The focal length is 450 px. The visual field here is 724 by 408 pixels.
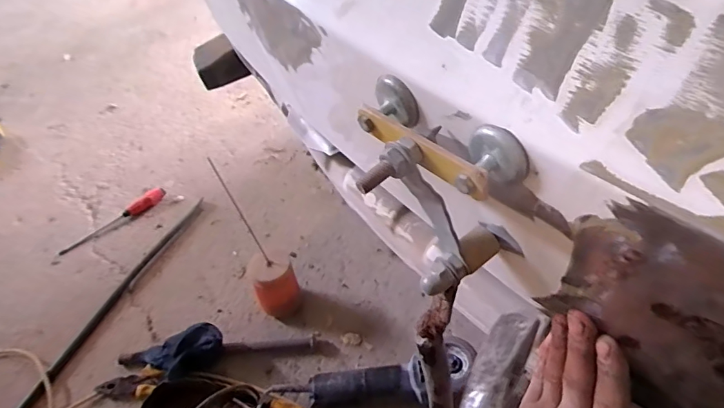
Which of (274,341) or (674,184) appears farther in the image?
(274,341)

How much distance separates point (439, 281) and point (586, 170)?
0.108 metres

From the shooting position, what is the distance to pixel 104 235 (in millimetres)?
1074

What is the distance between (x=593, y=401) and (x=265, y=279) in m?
0.657

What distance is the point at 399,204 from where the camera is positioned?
0.406m

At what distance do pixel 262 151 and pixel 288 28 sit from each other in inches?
37.91

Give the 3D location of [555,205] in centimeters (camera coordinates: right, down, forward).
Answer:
(9.7, 0.1, 22.8)

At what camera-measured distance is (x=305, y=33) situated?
343 millimetres

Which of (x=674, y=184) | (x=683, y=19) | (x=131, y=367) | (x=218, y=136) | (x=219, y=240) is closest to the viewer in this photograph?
(x=683, y=19)

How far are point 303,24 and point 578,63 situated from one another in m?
0.209

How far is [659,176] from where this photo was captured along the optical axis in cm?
18.5

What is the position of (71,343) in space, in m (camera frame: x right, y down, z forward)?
(-0.554, 0.267, 0.867)

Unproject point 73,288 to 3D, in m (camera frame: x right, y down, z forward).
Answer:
(-0.604, 0.176, 0.950)

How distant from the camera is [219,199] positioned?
1.175 meters

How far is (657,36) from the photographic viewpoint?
17.0cm

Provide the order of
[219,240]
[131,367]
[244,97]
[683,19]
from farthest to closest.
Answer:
[244,97] > [219,240] > [131,367] > [683,19]

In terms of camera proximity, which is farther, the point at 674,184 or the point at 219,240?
the point at 219,240

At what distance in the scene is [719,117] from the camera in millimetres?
166

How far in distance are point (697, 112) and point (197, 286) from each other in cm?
95.4

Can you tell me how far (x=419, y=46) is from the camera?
25.6 cm

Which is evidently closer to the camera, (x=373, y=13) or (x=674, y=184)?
(x=674, y=184)

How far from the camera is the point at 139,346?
0.885 meters
